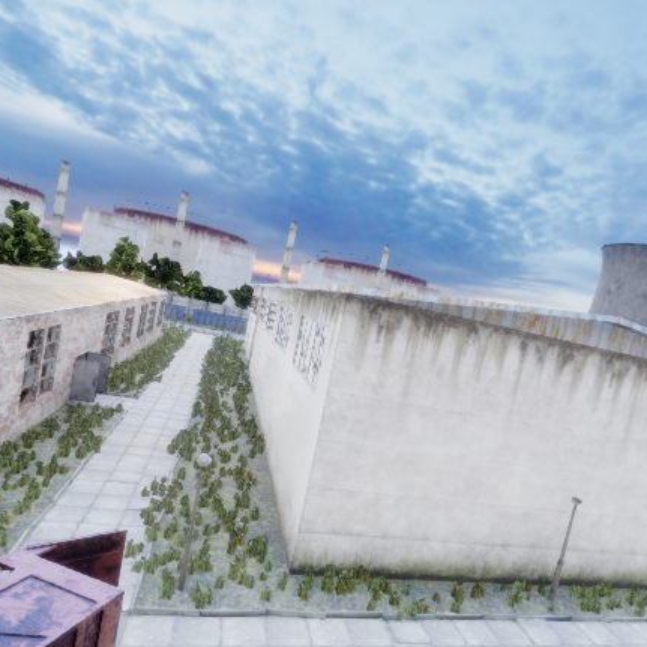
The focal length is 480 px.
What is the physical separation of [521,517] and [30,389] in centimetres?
1970

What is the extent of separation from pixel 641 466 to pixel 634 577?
163 inches

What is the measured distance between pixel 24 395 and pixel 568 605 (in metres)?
25.5

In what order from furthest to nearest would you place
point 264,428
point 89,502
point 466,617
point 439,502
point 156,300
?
point 156,300
point 264,428
point 89,502
point 439,502
point 466,617

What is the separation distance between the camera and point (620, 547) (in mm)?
15132

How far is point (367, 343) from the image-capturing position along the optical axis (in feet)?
42.5

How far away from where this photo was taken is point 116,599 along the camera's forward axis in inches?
257

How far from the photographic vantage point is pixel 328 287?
1328cm

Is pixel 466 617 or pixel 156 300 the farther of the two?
pixel 156 300

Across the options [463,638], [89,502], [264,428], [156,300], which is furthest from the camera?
[156,300]

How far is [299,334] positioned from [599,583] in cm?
1418

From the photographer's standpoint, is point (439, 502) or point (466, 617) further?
point (439, 502)

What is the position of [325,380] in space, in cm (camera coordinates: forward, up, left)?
(1331, -165, -9)

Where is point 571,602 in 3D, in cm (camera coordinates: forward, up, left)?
(1384, -884, -782)

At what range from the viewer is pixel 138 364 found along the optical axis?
3796 cm

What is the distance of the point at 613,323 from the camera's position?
14.1m

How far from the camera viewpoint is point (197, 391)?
1291 inches

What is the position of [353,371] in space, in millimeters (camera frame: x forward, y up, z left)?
(12947, -1365, -858)

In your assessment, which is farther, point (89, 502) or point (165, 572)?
point (89, 502)

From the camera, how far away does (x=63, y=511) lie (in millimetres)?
14607

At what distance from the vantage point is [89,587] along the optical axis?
6594mm

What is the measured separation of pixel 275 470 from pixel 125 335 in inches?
941

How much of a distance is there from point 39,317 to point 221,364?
85.7 feet
